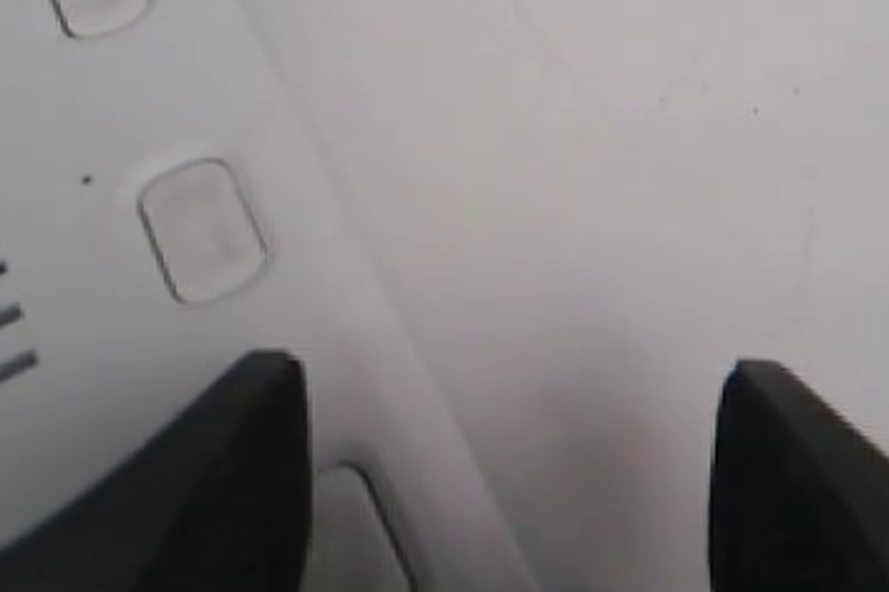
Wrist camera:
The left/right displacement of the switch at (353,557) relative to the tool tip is 1.5 centimeters left.
